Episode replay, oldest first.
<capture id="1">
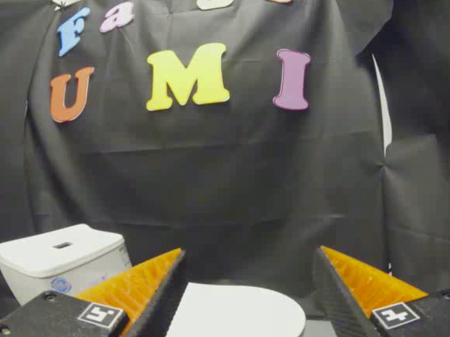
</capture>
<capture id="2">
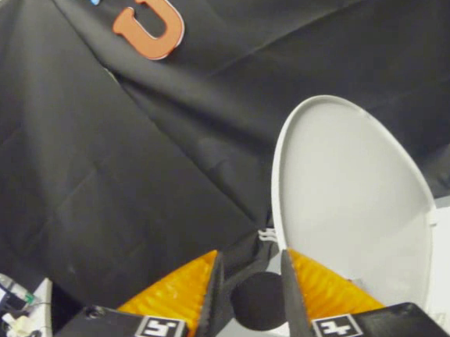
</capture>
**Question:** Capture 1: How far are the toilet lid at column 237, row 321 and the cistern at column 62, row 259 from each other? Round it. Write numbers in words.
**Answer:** forty-one centimetres

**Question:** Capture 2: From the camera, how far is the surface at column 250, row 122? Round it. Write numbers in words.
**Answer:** ninety-nine centimetres

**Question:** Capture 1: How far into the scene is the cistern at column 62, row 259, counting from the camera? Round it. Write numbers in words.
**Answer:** forty-four centimetres

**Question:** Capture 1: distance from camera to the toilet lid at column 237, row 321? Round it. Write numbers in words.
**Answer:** forty-five centimetres

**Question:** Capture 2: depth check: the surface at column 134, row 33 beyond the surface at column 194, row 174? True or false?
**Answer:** false

